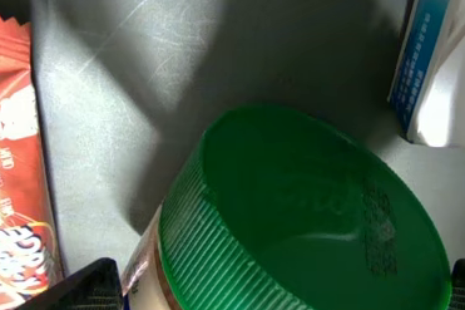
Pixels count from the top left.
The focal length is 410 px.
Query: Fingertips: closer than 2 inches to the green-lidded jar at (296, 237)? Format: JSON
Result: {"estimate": true}
